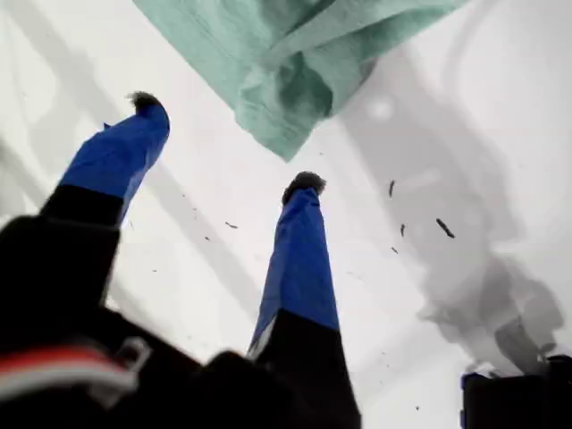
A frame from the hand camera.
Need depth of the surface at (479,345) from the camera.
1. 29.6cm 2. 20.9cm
1. 29.6cm

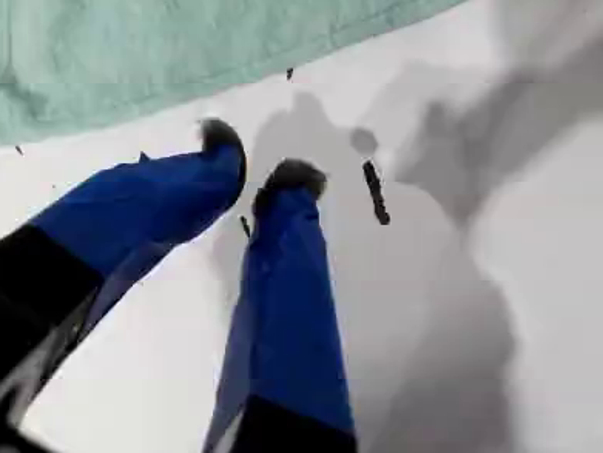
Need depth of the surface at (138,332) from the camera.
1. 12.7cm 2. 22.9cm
2. 22.9cm

